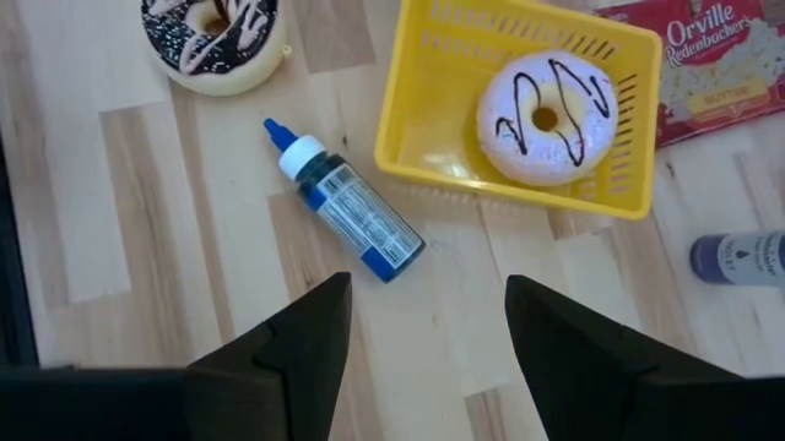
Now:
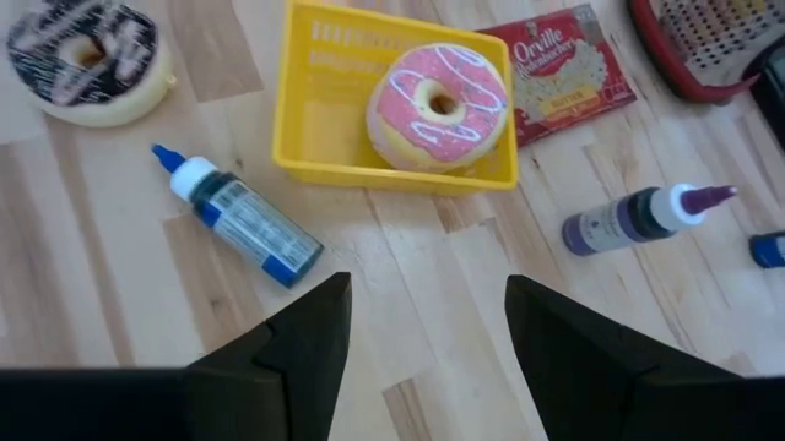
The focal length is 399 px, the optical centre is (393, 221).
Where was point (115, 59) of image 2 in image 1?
[238, 27]
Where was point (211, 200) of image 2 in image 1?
[318, 183]
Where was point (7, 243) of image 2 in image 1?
[134, 203]
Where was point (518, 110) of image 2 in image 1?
[661, 106]
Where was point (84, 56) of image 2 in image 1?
[207, 22]
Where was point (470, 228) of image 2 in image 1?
[581, 236]
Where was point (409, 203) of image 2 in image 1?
[517, 202]
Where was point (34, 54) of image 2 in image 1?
[167, 21]
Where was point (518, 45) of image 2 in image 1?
[673, 25]
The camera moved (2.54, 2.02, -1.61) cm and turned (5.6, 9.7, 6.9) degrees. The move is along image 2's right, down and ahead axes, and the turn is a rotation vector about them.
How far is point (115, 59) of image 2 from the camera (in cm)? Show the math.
Same point in image 1: (238, 27)
Lens distortion: small
Without the rotation = (238, 27) rotated by (-5.6, -9.7, -6.9) degrees = (141, 83)
Shift in x = 141 - 115 = 26 px
Pixels from centre = 141 - 393 = -252 px
Depth = (focal length * move right - pixels from centre * move ahead) / shift = (399 * 2.54 - (-252) * (-1.61)) / 26 = (1013.46 - 405.72) / 26 = 607.74 / 26 = 23.4 cm
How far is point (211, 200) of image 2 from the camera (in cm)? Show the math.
Same point in image 1: (318, 183)
Lens distortion: small
Without the rotation = (318, 183) rotated by (-5.6, -9.7, -6.9) degrees = (244, 235)
Shift in y = 235 - 200 = 35 px
Pixels from centre = 235 - 221 = 14 px
Depth = (focal length * move down - pixels from centre * move ahead) / shift = (399 * 2.02 - 14 * (-1.61)) / 35 = (805.98 - (-22.54)) / 35 = 828.52 / 35 = 23.7 cm
